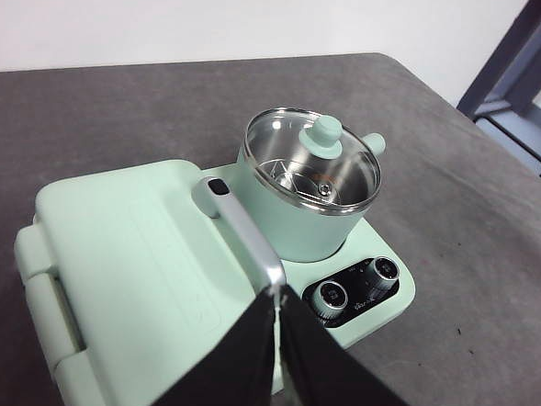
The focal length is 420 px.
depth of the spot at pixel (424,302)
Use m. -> 0.543 m or so.
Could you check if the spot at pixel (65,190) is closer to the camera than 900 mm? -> Yes.
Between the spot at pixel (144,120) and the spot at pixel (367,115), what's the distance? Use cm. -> ~44.3 cm
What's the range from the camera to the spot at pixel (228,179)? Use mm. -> It's roughly 507 mm from the lens.
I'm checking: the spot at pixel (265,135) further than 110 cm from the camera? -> No.
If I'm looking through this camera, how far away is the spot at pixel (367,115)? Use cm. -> About 83.9 cm.
